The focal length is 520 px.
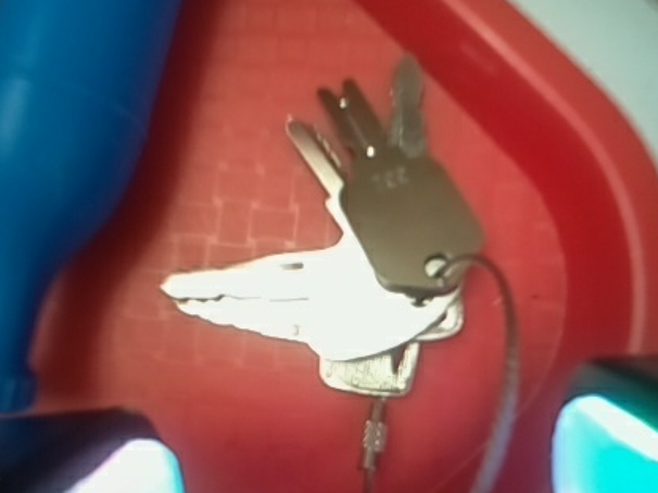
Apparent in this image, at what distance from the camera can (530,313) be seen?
106 millimetres

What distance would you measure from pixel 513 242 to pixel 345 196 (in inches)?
1.46

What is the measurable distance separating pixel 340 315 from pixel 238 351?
0.023m

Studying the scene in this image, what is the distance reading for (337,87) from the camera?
11.8 cm

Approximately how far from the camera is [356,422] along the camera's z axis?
0.105 metres

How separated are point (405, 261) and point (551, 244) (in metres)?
0.033

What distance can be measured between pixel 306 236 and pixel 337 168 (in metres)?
0.016

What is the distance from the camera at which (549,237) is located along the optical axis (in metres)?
0.109

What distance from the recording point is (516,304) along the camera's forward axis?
0.350 ft

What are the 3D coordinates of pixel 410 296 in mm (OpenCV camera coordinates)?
(16, 10, 105)

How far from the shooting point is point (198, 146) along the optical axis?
4.67 inches

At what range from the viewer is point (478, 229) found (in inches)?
4.19

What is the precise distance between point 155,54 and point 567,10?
0.309 ft

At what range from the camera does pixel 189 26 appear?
124 mm

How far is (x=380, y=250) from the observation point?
106 mm

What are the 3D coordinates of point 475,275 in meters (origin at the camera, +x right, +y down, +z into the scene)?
(0.031, 0.006, 0.108)

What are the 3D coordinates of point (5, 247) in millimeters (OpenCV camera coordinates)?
(-57, 0, 93)
